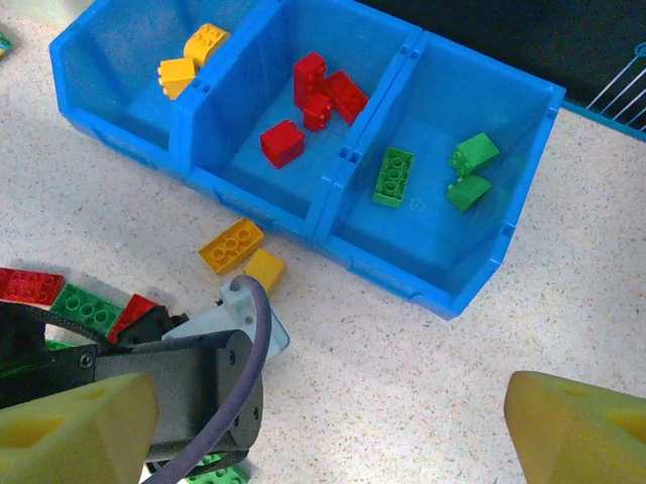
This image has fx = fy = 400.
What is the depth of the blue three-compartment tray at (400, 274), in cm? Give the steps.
Physical span: about 45.6 cm
Edges: (72, 22), (521, 210)
Span in pixels = sqrt((521 - 72)^2 + (210 - 22)^2) = 487 px
Depth = focal length * physical span / span in pixels = 400 * 45.6 / 487 = 37.5 cm
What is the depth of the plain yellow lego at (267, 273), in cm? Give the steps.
Physical span: about 3.7 cm
Edges: (248, 260), (279, 281)
Span in pixels = sqrt((279 - 248)^2 + (281 - 260)^2) = 37 px
Depth = focal length * physical span / span in pixels = 400 * 3.7 / 37 = 40.0 cm
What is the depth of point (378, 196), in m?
0.430
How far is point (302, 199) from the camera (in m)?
0.447
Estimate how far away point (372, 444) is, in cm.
36.7
